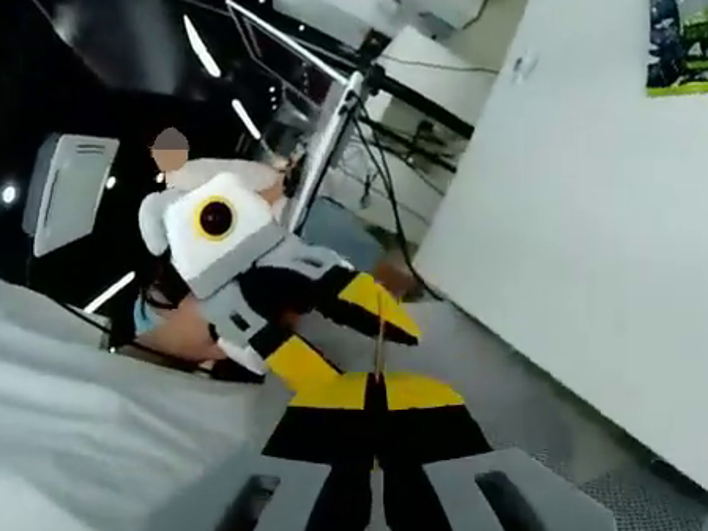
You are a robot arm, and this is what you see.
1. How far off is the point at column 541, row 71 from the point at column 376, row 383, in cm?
approx 41.9 centimeters
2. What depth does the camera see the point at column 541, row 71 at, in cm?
About 31.8 centimeters.
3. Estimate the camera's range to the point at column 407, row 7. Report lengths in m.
I'd say 3.129 meters.
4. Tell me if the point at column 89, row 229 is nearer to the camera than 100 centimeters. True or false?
false
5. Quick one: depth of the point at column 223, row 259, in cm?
Close to 20.2 centimeters.
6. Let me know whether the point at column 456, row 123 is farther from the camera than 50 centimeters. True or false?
true
